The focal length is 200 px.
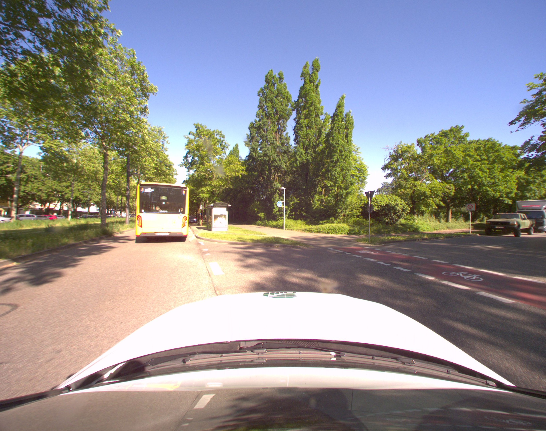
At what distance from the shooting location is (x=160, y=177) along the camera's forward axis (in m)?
36.3

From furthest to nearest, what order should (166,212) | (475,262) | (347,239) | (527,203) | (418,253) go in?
(527,203), (347,239), (166,212), (418,253), (475,262)

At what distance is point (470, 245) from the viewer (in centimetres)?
1149

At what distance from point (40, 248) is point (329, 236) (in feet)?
49.9

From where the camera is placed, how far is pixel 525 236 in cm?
1710

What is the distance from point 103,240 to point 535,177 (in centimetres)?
4515

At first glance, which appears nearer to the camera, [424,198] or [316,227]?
[316,227]

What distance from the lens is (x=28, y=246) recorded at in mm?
7473

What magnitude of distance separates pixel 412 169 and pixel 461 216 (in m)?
16.1

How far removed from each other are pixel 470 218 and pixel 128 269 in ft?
137

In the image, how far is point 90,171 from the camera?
3640cm

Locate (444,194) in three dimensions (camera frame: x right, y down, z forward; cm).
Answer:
(1894, -218, 2312)

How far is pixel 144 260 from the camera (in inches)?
277

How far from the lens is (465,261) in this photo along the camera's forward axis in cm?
725

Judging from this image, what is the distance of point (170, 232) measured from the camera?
1088 centimetres

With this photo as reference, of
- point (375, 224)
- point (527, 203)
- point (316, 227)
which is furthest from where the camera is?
point (527, 203)

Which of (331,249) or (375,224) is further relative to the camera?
(375,224)

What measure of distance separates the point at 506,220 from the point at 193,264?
25373 mm

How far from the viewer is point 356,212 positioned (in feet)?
68.2

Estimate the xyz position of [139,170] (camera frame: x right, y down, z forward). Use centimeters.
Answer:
(-1912, -601, 2836)

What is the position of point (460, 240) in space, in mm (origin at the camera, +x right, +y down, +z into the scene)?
(13134, 1811, 14592)

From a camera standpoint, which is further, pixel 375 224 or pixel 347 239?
pixel 375 224

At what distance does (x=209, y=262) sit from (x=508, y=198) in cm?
3869
